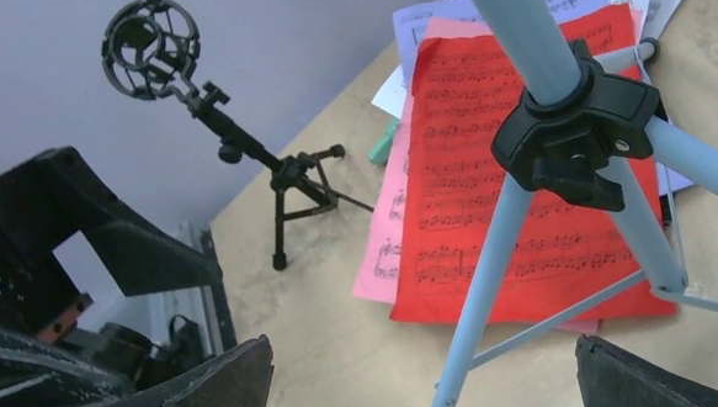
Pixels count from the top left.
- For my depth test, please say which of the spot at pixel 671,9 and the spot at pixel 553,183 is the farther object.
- the spot at pixel 671,9
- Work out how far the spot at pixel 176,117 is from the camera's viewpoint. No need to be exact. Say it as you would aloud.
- seventy-three centimetres
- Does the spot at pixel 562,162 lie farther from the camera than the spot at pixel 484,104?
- no
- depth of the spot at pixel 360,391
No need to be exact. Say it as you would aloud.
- forty-eight centimetres
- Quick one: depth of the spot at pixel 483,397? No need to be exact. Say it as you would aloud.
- thirty-nine centimetres
